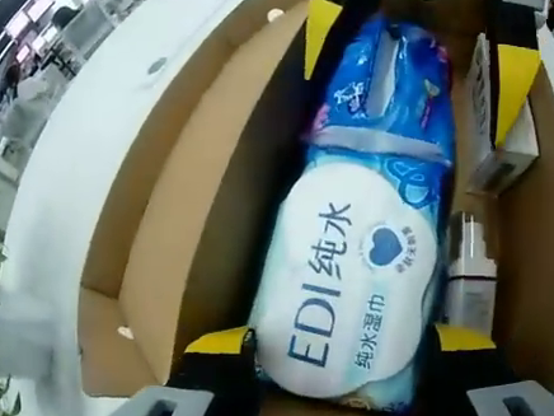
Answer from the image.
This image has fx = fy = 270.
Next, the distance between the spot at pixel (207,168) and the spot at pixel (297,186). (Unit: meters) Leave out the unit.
0.047
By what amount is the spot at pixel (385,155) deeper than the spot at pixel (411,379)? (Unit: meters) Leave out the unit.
0.041
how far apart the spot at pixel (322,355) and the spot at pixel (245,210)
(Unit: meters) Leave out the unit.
0.075
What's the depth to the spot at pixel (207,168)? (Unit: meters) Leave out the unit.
0.135
